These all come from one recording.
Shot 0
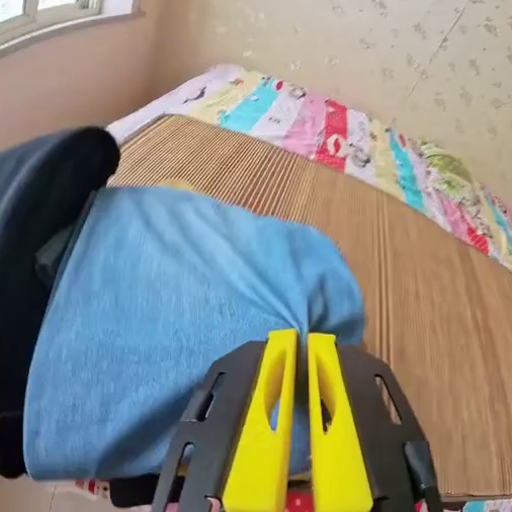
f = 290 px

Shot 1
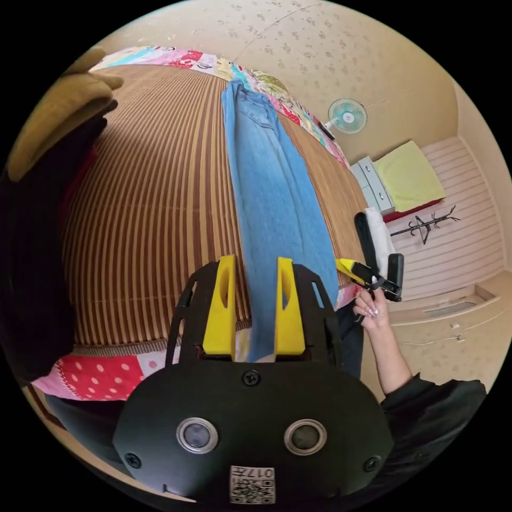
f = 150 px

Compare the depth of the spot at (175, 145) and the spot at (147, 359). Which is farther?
The spot at (175, 145)

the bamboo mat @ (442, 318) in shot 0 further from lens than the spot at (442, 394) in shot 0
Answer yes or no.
Yes

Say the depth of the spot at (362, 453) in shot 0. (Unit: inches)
Approximately 2.3 inches

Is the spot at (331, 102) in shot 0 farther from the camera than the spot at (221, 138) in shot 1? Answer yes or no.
Yes

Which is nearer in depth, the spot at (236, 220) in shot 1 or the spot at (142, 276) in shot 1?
The spot at (142, 276) in shot 1

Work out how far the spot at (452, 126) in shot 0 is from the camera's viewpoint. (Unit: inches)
Approximately 46.1 inches

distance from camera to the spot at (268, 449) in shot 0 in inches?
Approximately 2.5 inches

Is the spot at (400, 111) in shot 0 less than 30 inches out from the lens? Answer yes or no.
No

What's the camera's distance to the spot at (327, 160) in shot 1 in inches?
Approximately 25.2 inches

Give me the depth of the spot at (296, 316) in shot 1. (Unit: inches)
Approximately 3.0 inches

